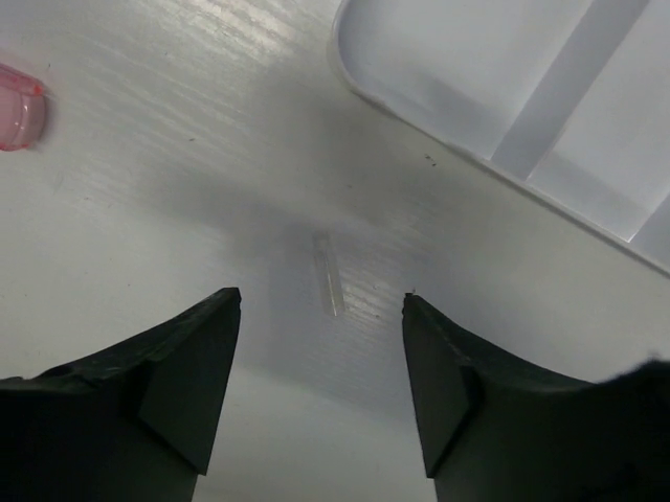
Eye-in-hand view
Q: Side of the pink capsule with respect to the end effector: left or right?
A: Left.
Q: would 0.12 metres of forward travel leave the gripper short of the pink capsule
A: No.
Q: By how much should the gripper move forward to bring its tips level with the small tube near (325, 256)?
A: Around 0.032 metres.
